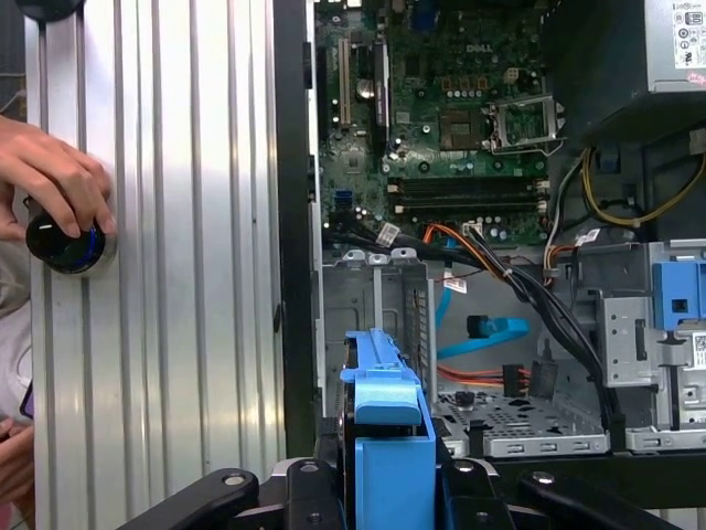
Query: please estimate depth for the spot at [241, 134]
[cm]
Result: Approx. 46.0 cm
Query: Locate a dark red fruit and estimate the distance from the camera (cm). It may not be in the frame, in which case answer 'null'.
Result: null
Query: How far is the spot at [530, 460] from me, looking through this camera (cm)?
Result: Approx. 28.6 cm
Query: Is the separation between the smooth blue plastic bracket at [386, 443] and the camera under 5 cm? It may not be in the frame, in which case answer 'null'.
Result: Nope
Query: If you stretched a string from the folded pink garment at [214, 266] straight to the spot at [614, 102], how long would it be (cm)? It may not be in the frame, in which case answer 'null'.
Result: null
